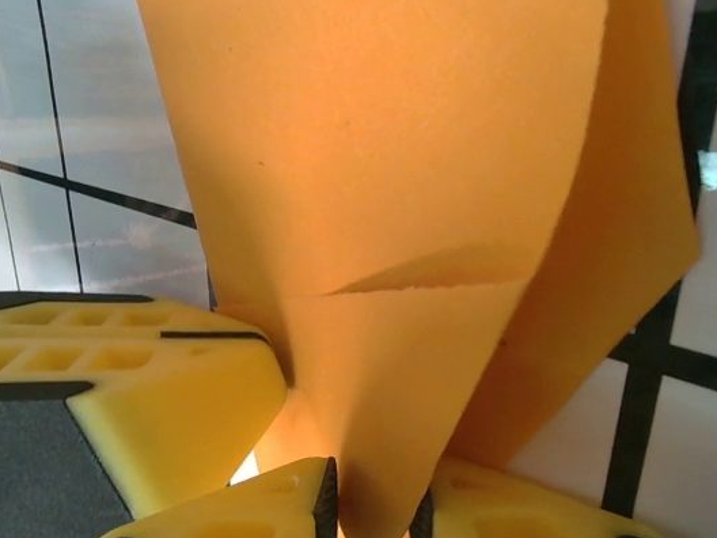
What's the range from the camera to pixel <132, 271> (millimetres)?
169
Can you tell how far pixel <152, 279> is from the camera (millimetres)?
159
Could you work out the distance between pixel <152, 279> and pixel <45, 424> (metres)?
0.079
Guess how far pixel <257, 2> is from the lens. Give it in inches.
3.7
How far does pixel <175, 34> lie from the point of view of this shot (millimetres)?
115
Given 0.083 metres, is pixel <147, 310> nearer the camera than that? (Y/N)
N
